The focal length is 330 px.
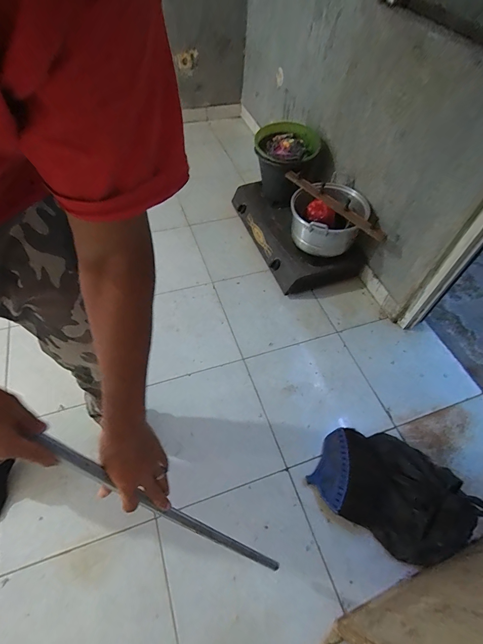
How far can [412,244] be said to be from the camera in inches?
46.65

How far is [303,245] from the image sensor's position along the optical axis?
1.356m

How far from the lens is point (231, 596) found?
2.754 feet

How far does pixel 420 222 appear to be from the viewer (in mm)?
1142

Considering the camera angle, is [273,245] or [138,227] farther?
[273,245]

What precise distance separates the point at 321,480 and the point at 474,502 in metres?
0.375

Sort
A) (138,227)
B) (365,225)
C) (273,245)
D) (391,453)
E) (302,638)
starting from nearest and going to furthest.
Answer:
1. (138,227)
2. (302,638)
3. (391,453)
4. (365,225)
5. (273,245)

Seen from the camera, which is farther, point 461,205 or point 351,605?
point 461,205

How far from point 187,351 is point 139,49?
1095 mm

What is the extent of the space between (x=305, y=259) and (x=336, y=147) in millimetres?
574

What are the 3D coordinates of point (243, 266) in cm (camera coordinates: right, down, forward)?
(1.0, -25.5, 151.0)

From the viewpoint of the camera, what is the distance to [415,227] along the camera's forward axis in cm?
116.6

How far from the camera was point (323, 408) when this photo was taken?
1136 millimetres

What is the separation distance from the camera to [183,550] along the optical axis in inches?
34.93

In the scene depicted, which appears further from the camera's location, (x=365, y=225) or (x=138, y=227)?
(x=365, y=225)

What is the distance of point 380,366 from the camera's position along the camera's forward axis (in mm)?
1236

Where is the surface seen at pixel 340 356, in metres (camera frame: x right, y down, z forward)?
(0.379, 0.133, 1.267)

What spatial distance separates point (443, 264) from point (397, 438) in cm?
58.0

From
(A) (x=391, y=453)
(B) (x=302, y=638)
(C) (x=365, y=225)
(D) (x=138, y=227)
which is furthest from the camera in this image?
(C) (x=365, y=225)

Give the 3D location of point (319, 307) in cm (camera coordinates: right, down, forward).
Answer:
(32.8, -6.3, 138.9)

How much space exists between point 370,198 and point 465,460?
1.000 metres

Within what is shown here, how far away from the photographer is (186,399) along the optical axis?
1138 millimetres

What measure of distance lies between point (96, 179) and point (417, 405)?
1.216 meters
